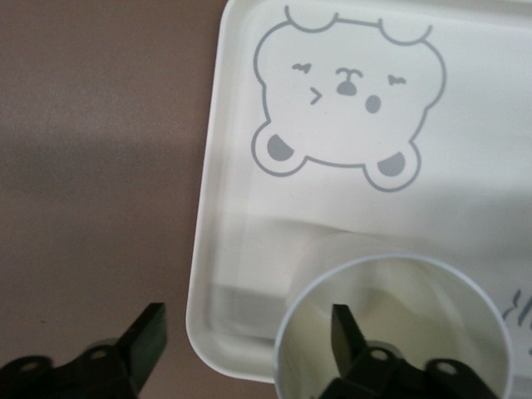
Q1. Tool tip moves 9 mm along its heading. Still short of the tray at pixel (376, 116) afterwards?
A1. yes

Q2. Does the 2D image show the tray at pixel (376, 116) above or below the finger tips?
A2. above

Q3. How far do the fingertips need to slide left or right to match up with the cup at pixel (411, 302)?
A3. right 83 mm

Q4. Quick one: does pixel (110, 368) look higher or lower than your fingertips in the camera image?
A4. lower

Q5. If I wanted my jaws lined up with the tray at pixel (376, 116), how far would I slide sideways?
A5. right 69 mm

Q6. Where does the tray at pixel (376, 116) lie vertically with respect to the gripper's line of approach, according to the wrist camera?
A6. up 108 mm

